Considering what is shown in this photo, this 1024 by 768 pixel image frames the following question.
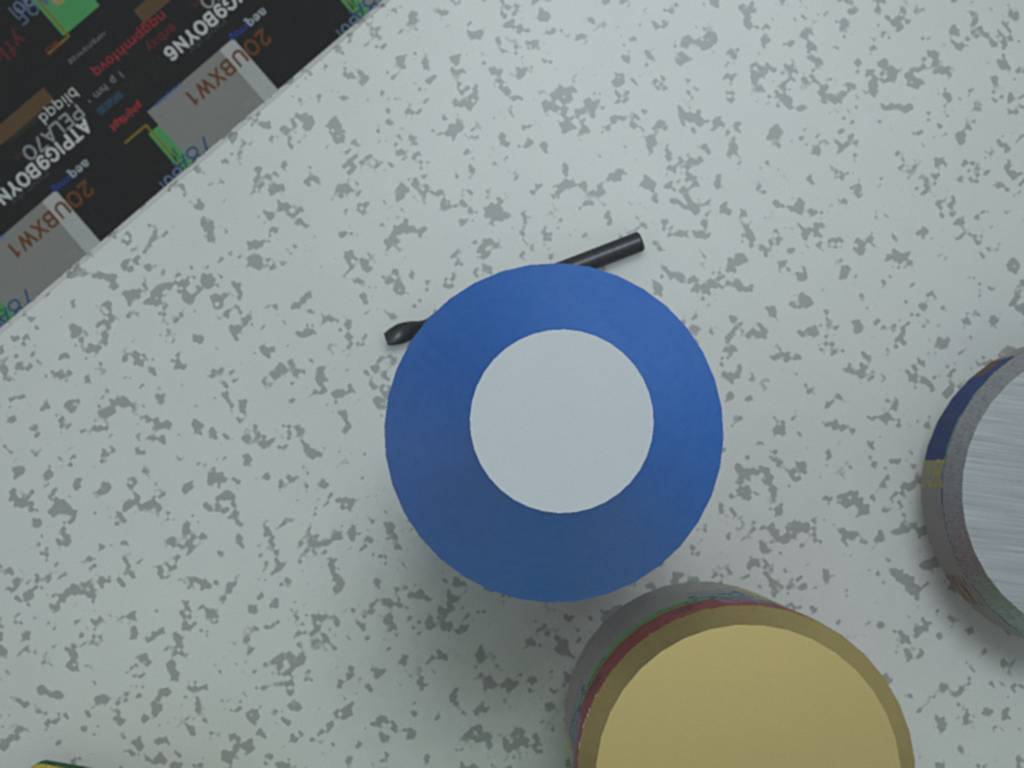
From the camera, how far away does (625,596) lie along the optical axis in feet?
1.71

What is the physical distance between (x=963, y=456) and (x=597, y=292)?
0.538ft

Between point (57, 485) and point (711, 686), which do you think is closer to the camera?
point (711, 686)

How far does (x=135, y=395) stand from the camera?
525 millimetres

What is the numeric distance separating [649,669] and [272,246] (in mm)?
181

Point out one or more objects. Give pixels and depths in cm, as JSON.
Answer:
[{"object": "bottle", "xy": [553, 432], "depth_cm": 31.0}]

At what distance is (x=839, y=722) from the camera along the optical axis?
1.346ft

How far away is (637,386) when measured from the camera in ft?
1.02

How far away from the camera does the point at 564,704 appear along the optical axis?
52.0cm

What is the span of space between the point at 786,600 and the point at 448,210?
0.14m

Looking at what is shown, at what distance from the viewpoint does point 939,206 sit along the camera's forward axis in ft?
1.73

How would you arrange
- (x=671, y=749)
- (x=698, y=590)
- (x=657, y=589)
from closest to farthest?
(x=671, y=749) < (x=698, y=590) < (x=657, y=589)

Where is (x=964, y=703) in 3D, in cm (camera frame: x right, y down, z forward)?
(12.4, 8.8, 52.0)

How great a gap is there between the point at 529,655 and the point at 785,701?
0.403 feet

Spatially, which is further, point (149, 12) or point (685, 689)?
point (149, 12)

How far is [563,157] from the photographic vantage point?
52.8 centimetres

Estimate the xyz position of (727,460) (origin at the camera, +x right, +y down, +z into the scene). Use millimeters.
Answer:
(60, 21, 523)

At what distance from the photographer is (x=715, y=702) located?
41.1 centimetres
